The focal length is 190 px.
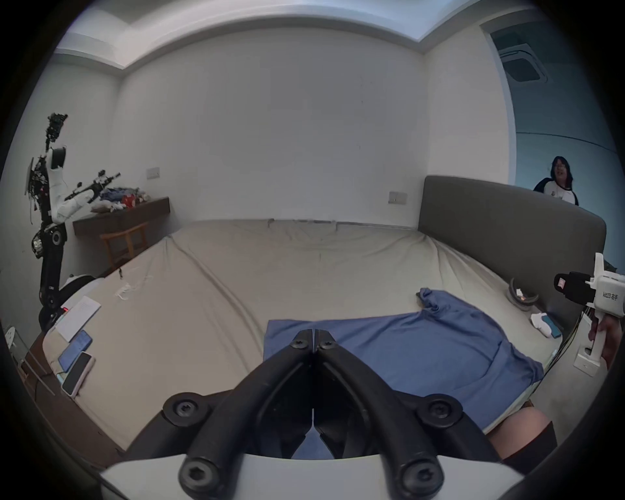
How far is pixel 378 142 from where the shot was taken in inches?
49.09

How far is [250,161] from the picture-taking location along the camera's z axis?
124.8 cm

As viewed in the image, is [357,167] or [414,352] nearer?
[414,352]

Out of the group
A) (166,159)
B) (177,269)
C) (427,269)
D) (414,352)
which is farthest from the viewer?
(166,159)

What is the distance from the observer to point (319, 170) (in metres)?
1.317

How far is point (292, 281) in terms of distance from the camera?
2.064 ft

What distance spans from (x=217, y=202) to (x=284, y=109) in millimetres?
894

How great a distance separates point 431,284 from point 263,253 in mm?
732

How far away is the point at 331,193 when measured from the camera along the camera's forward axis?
1.389 meters

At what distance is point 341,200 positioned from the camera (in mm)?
1414

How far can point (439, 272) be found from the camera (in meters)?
0.724

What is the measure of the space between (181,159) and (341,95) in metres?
1.381

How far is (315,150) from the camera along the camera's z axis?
4.123 feet

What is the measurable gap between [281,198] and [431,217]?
122.1cm

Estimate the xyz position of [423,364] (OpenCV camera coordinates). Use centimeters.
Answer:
(24.5, 25.3, 31.4)

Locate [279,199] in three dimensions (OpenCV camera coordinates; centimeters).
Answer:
(-25.7, -39.8, 138.0)

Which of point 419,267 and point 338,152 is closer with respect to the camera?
point 419,267

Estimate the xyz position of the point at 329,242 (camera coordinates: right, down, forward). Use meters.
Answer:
(0.095, -0.050, 1.024)

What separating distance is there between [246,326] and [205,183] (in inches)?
52.26

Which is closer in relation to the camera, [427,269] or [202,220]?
[427,269]

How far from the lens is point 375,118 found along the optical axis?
1168mm

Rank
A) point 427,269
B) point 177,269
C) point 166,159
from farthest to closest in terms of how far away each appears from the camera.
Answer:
point 166,159
point 427,269
point 177,269

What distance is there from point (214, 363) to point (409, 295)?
1.975 feet
